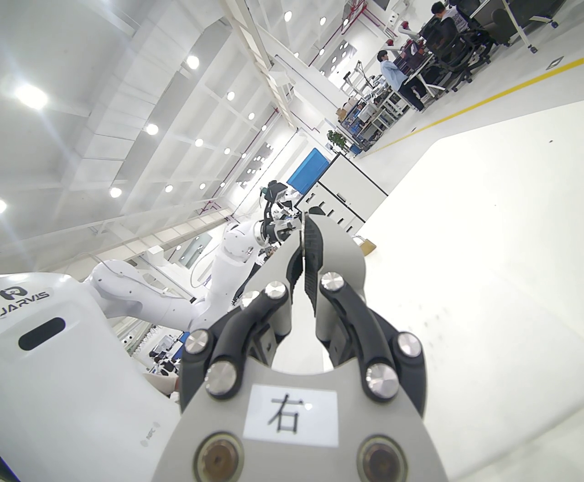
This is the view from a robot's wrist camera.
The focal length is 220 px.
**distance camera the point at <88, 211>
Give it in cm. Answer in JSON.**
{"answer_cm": 365.6}

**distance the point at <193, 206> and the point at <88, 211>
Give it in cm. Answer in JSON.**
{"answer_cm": 274.0}

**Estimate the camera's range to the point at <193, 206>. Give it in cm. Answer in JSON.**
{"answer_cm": 627.2}

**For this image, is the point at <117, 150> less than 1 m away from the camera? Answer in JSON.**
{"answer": false}

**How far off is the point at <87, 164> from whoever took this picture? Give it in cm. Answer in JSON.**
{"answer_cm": 308.8}

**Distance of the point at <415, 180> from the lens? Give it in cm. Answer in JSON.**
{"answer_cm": 59.6}

